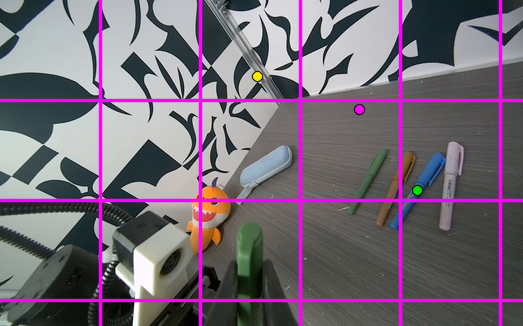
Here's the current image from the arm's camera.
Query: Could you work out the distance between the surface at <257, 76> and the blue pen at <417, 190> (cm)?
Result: 66.2
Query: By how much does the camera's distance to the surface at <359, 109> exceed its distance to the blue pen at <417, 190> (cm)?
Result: 19.0
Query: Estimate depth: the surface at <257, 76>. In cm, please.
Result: 77.1
